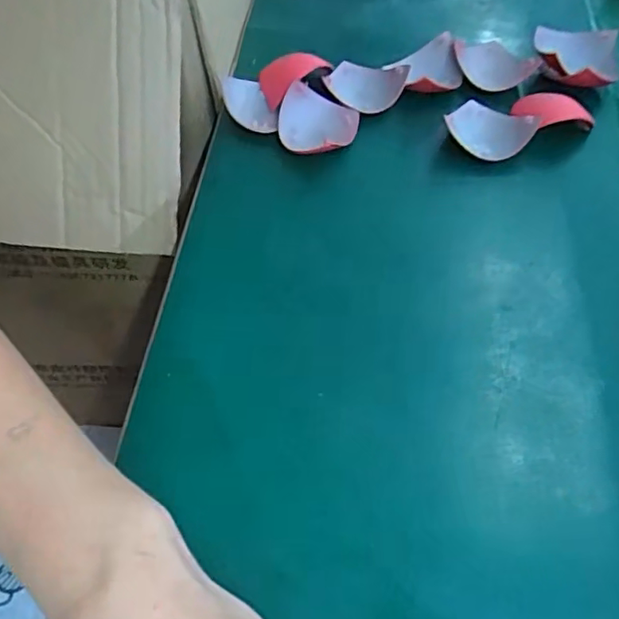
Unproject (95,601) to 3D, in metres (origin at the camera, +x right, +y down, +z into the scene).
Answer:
(-0.077, 0.106, 0.216)

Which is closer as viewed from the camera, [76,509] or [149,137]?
[76,509]

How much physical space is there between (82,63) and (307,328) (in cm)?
24.0

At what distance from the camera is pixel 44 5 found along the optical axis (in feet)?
1.281

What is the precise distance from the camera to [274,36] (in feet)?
1.622

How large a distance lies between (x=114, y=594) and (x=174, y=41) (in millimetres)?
336

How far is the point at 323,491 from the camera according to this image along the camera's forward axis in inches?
11.42

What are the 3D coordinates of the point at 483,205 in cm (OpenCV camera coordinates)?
(11.5, -6.9, 39.5)

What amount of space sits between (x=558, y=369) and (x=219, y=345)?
0.190 meters

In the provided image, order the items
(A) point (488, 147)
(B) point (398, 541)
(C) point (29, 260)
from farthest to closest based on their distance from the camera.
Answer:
(C) point (29, 260)
(A) point (488, 147)
(B) point (398, 541)

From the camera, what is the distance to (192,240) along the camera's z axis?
15.22 inches

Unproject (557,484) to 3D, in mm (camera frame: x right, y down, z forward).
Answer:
(123, 87, 294)

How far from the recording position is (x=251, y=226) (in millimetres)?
387

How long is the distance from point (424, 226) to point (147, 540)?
25.1 centimetres

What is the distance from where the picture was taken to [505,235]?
14.98 inches

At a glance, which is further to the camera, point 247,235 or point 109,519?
point 247,235

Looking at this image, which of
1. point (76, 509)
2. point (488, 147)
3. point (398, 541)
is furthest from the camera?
point (488, 147)

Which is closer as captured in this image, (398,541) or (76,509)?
(76,509)

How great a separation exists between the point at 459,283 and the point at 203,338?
156mm

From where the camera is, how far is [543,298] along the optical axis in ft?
1.177

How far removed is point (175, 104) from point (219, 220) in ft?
0.295

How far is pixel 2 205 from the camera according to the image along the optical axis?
1.410 feet

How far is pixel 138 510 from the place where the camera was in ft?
0.809
